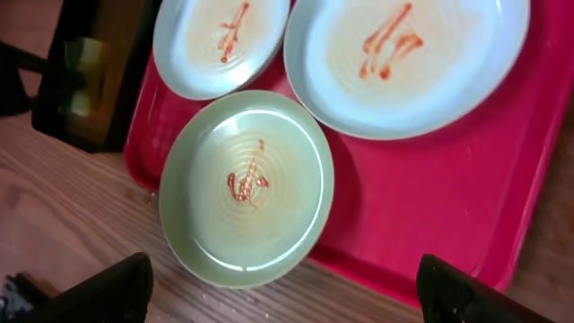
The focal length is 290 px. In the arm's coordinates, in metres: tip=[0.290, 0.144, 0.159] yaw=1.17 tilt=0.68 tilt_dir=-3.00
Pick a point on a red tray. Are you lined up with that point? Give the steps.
Red tray: pixel (437, 189)
Spot straight below the gripper: (361, 227)
Error right in the picture ~ 0.059 m
Error up in the picture ~ 0.032 m
Picture right, in the arm's axes = (cos(yaw), sin(yaw)) = (cos(1.17), sin(1.17)) = (0.390, 0.921)
Picture up, in the arm's axes = (-sin(yaw), cos(yaw)) = (-0.921, 0.390)
Move = error right * picture right + error up * picture up = 0.059 * (0.390, 0.921) + 0.032 * (-0.921, 0.390) = (-0.006, 0.067) m
New position = tip + move = (0.290, 0.144) + (-0.006, 0.067) = (0.284, 0.211) m
Length of the move = sqrt((-0.006)**2 + 0.067**2) = 0.067 m
Lined up (within 0.02 m)? 0.067 >= 0.02, so no
